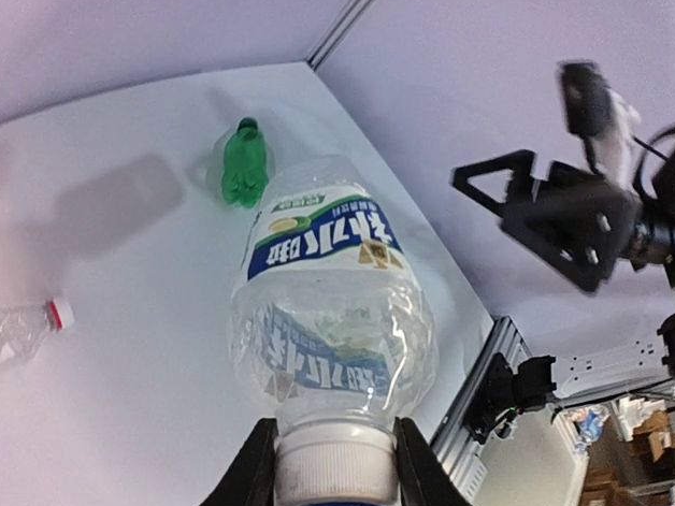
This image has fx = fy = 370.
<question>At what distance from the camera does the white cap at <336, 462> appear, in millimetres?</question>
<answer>69 mm</answer>
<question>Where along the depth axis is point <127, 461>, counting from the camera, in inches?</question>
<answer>11.0 in</answer>
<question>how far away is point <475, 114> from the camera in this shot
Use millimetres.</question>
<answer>623 mm</answer>
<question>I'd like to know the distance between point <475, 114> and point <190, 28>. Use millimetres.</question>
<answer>515 mm</answer>
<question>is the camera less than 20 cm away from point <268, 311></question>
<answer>yes</answer>
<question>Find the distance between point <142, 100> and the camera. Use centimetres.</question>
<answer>45.0 cm</answer>
